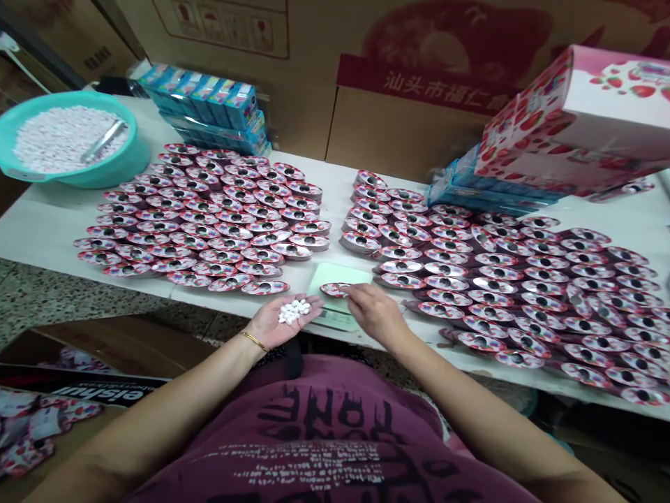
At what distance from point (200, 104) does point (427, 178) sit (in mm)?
552

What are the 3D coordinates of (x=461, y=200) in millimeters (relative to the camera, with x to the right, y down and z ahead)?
(285, -155, 537)

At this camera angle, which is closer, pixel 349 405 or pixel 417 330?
pixel 349 405

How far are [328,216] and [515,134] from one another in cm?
37.9

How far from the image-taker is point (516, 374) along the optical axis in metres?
0.514

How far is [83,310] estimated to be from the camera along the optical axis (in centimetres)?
107.6

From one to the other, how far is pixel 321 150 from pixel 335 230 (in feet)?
0.933

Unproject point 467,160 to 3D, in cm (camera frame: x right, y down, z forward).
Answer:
(25.4, -23.5, 46.1)

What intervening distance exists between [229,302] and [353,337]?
294 mm

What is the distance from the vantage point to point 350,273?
49.7 cm

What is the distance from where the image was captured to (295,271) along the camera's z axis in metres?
0.520

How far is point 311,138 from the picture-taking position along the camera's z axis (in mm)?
551

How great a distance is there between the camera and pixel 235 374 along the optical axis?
0.885 ft

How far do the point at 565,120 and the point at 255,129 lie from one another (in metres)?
0.518

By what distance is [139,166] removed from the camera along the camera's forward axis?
0.535 meters

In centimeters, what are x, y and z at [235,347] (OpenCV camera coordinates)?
(-13.8, 17.5, 29.0)

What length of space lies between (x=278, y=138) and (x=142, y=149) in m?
0.349

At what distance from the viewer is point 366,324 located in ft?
1.020

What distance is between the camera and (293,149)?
1.945ft
